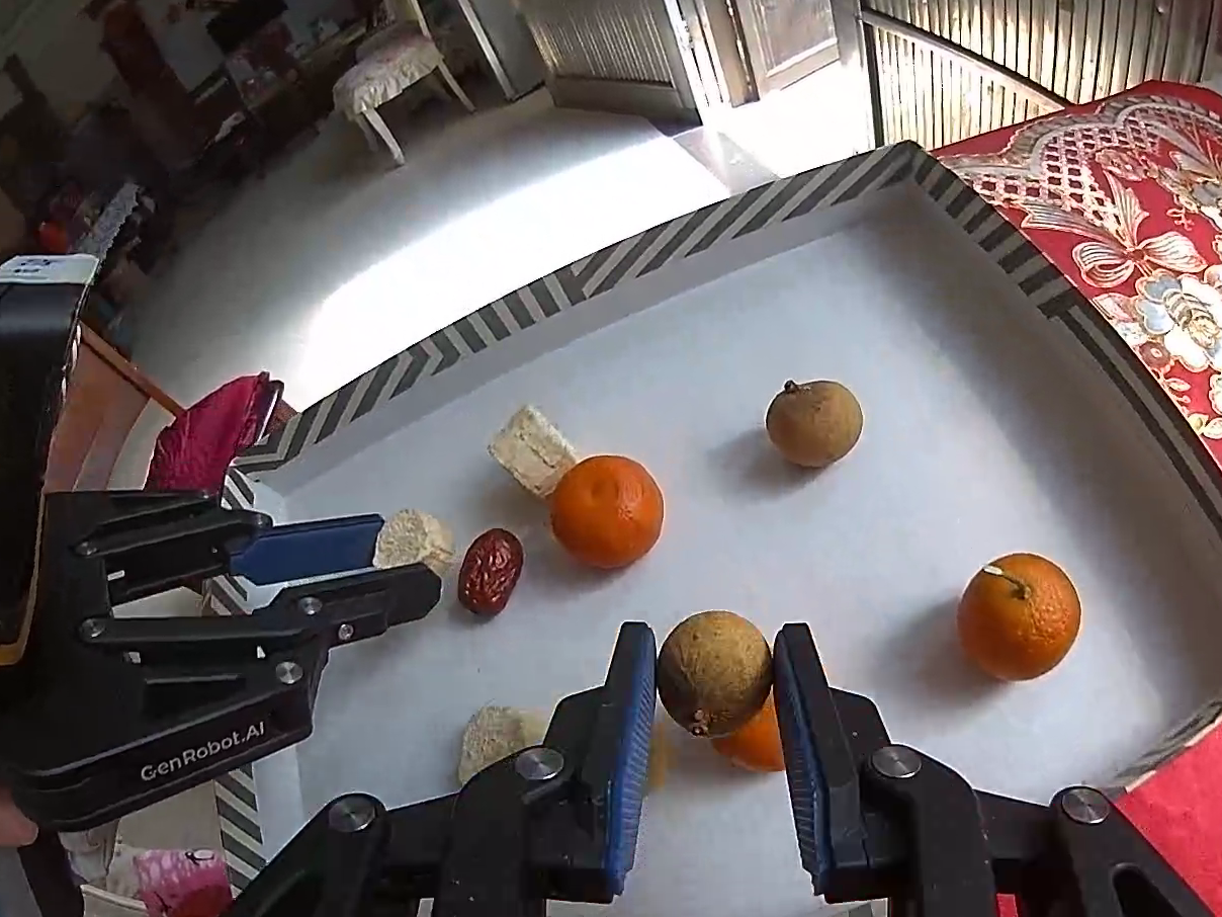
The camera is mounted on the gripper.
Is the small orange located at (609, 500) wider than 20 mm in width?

Yep

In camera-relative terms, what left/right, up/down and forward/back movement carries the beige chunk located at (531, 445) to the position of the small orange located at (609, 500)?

27 mm right; 17 mm down; 15 mm back

